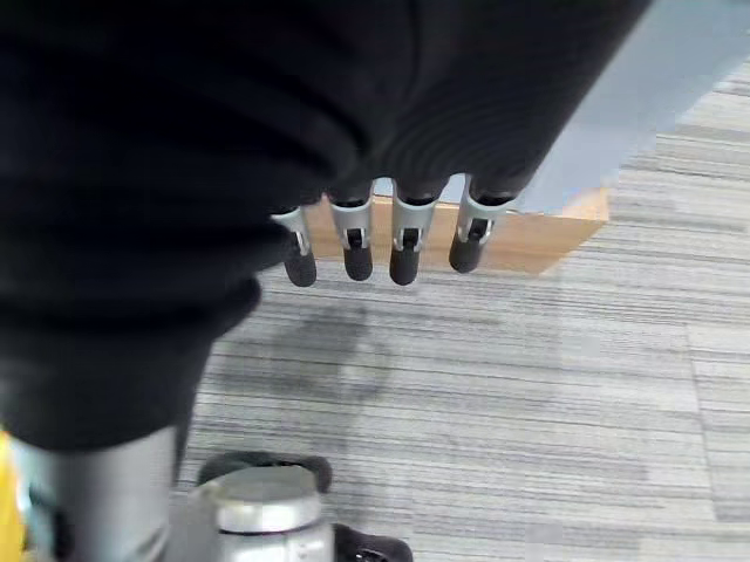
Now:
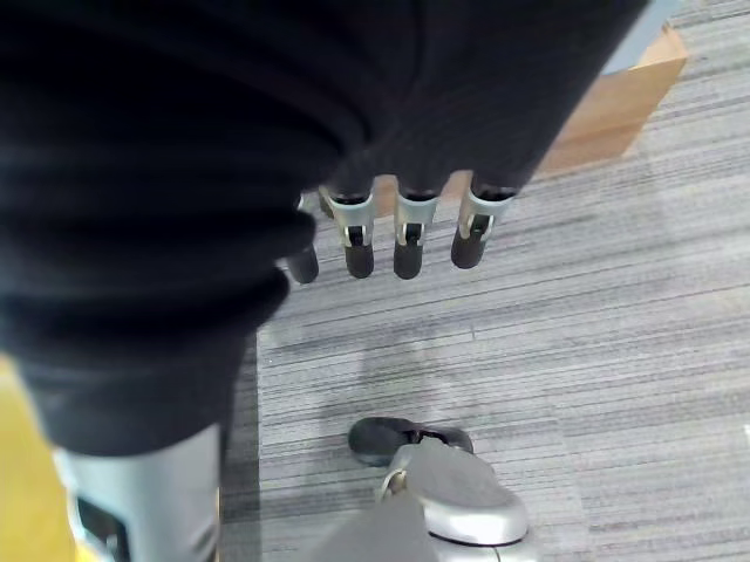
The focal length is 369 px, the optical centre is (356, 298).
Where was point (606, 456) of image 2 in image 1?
[445, 559]
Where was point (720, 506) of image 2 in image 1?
out of view
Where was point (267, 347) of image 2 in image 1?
hidden
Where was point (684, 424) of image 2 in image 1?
[521, 543]
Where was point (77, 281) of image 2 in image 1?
on the gripper
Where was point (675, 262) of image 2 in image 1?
[556, 388]
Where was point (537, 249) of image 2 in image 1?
[441, 341]
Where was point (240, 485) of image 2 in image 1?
hidden
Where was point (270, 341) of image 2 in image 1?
hidden
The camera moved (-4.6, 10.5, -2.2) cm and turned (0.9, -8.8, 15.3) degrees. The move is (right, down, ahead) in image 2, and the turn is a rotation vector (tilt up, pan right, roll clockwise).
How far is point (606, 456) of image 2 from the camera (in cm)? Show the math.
In image 1: (445, 559)
Lens distortion: small
With the camera's turn undone = (445, 559) rotated by (-0.9, 8.8, -15.3) degrees = (582, 542)
Shift in y = 542 - 456 = 86 px
Pixels from centre = 542 - 298 = 244 px
Depth = (focal length * move down - pixels from centre * move ahead) / shift = (369 * 10.5 - 244 * (-2.2)) / 86 = (3874.5 - (-536.8)) / 86 = 4411.3 / 86 = 51.3 cm
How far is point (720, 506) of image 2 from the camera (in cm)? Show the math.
In image 1: out of view, so can't triangulate
Depth by eye: about 47.6 cm
